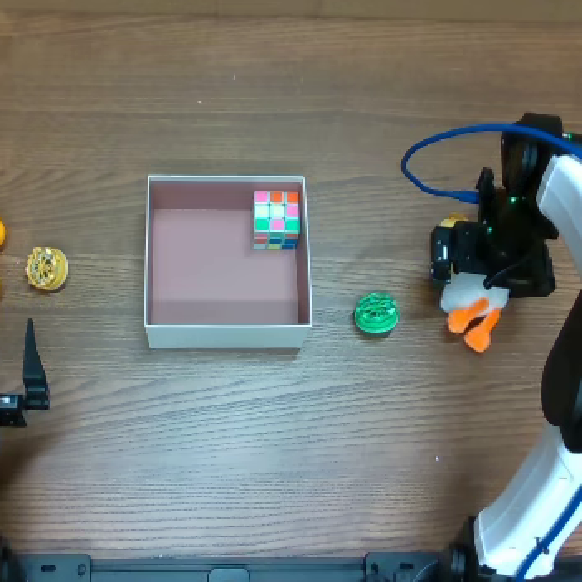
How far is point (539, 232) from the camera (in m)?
0.760
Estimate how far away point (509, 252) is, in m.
0.800
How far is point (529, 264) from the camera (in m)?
0.842
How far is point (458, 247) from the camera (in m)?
0.845
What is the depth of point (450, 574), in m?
0.718
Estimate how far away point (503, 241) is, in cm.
79.3
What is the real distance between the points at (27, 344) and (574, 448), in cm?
48.4
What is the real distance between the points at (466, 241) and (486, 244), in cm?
3.2
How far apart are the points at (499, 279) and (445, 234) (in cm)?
8.0
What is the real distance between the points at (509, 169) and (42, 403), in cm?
50.8
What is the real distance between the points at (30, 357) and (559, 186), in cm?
50.2
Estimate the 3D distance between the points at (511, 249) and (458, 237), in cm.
7.0
